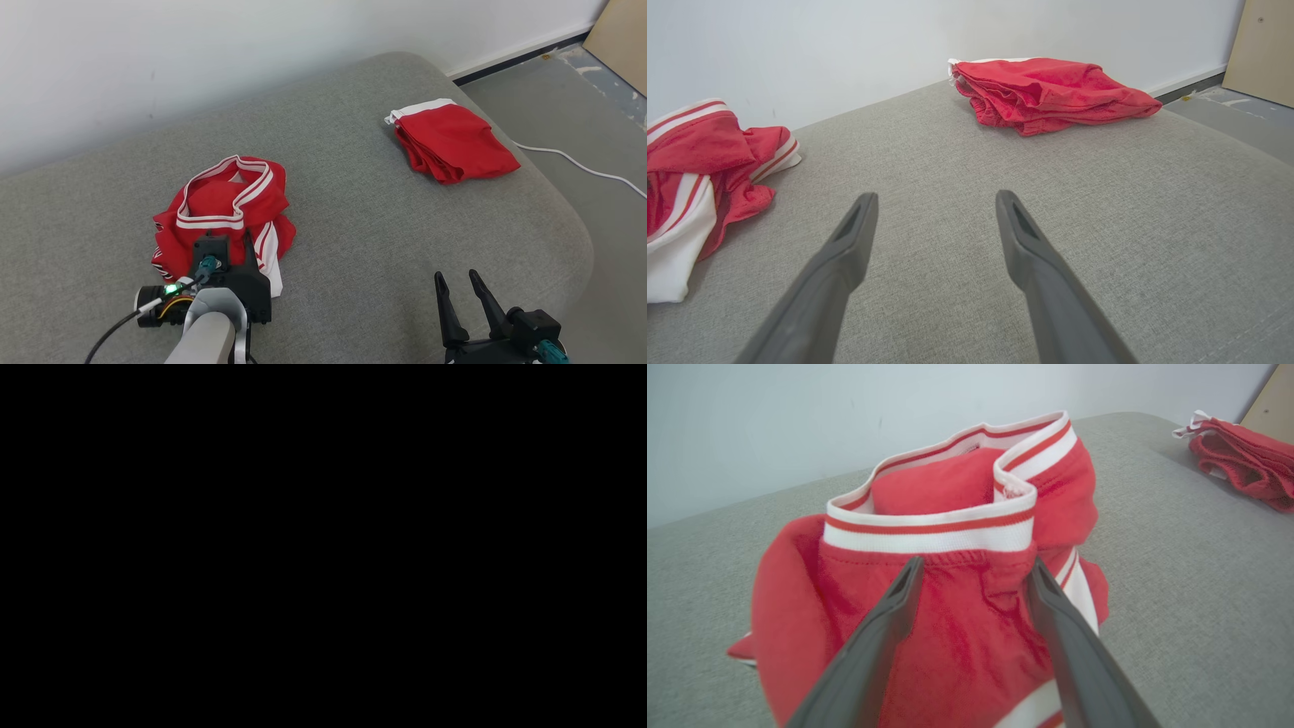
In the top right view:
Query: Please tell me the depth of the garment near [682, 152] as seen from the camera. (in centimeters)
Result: Maybe 20.6 centimetres.
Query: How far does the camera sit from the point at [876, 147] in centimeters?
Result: I'd say 32.2 centimetres.
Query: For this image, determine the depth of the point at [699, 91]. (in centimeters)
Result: Roughly 51.6 centimetres from the viewpoint.
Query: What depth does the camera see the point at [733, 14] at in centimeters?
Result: It's about 48.8 centimetres away.
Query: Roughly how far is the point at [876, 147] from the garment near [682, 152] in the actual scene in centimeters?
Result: Around 16.7 centimetres.
